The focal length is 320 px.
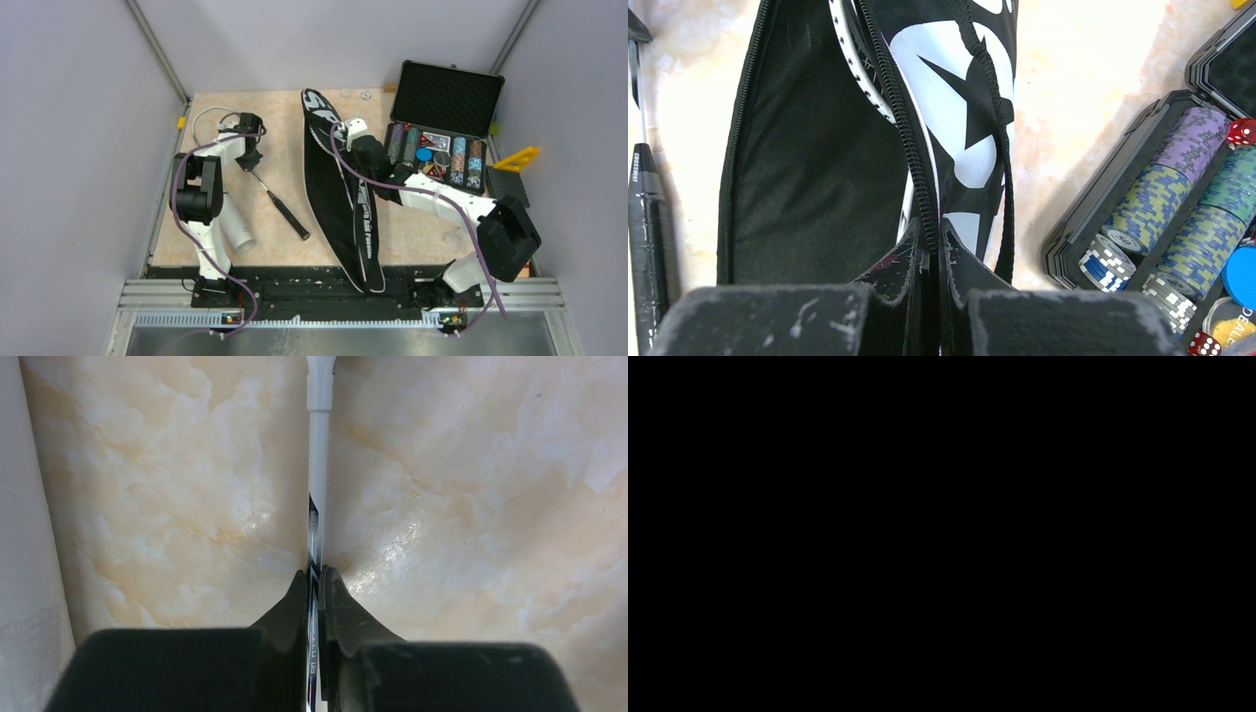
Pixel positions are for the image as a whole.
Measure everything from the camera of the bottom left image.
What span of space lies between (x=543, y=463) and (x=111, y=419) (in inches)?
7.02

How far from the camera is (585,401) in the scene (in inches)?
4.87

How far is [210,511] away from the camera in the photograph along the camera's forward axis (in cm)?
14.2

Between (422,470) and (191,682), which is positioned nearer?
(191,682)

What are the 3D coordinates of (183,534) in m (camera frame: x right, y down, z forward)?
(-0.062, 0.000, 0.146)

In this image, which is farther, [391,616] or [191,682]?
[391,616]

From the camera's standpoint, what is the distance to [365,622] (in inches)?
3.37

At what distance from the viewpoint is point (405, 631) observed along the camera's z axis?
0.540 feet

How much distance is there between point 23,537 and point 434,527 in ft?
0.543

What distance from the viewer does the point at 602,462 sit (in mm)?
132

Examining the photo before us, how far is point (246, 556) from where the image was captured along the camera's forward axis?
150 millimetres

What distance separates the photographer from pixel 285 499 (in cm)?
13.9

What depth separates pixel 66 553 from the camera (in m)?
0.150

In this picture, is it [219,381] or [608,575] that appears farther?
[608,575]

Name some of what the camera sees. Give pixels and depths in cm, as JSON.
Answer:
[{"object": "racket", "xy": [319, 467], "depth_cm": 13.3}]

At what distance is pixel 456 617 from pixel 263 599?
0.320 ft

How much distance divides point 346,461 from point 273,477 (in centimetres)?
3.1

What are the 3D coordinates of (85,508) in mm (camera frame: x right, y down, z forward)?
(-105, -11, 142)
